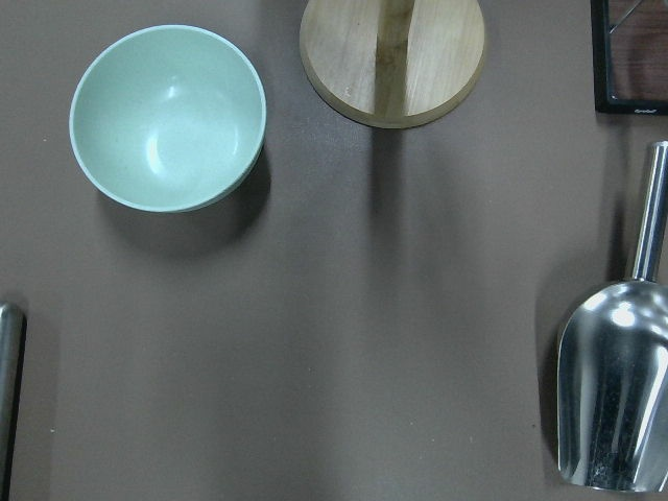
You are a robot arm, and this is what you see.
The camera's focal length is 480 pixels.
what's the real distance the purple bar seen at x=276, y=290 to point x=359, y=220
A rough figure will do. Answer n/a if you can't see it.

n/a

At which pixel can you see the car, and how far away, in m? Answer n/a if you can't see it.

n/a

